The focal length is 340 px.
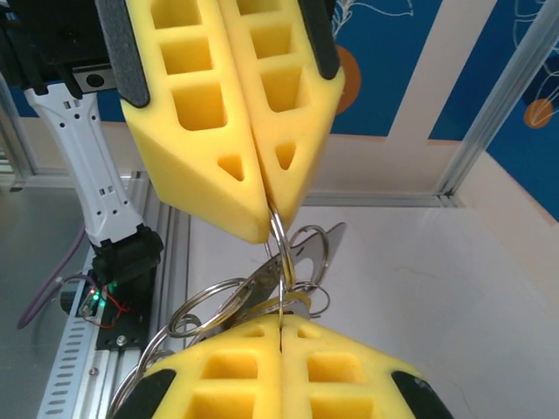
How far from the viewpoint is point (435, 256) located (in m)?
0.73

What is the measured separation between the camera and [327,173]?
33.98 inches

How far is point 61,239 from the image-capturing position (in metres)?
0.61

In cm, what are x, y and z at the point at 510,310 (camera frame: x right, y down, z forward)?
(44.4, 19.3, 64.9)

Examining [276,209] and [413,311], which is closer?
[276,209]

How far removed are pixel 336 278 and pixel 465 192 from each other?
0.50 metres

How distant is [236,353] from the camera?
0.07m

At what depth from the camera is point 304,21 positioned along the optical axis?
8.2 centimetres

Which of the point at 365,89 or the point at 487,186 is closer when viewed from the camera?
the point at 365,89

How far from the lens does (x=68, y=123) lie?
0.38 meters

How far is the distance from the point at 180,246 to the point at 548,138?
2.490ft

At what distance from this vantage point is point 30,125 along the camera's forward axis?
65.7cm

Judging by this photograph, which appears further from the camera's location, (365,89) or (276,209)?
(365,89)

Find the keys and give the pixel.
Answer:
(301,257)

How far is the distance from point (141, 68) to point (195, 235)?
24.32 inches

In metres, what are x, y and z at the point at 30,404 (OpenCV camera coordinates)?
(-0.310, 0.244, 0.426)

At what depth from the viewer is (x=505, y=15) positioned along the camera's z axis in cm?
65.2

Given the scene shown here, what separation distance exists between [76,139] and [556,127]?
0.83 meters
